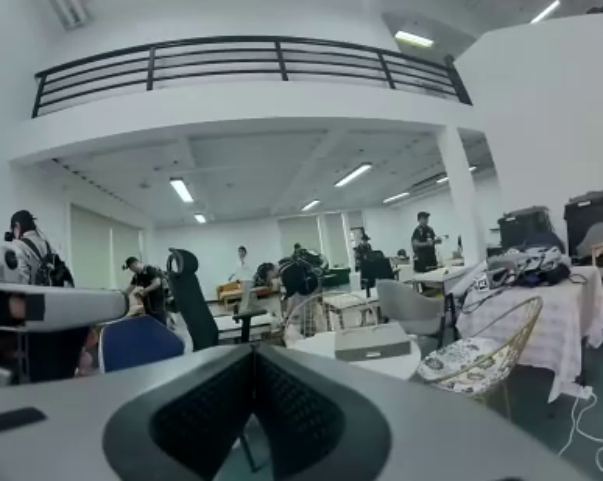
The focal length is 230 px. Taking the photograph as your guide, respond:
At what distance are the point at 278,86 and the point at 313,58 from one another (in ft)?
3.035

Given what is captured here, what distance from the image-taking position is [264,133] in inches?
111.85

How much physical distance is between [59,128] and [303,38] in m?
3.081

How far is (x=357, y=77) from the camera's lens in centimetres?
271.0

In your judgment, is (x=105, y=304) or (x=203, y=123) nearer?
(x=105, y=304)

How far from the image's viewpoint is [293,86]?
221.1cm

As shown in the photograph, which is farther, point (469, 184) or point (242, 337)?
point (469, 184)

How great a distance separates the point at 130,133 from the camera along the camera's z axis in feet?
5.672

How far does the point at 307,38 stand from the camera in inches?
99.54

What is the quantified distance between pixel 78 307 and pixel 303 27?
155.93 inches

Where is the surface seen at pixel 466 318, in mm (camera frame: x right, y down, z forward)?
(993, 460, 1277)

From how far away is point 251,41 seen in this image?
227.4cm

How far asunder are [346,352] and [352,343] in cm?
5.3

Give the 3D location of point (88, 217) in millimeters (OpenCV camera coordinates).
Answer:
(-3614, -380, 3025)

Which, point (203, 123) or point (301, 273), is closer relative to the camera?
point (203, 123)

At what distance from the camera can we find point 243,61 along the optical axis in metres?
2.255

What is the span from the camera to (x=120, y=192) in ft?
11.919

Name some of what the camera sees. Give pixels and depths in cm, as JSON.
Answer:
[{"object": "box", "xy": [376, 341], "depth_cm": 73.7}]
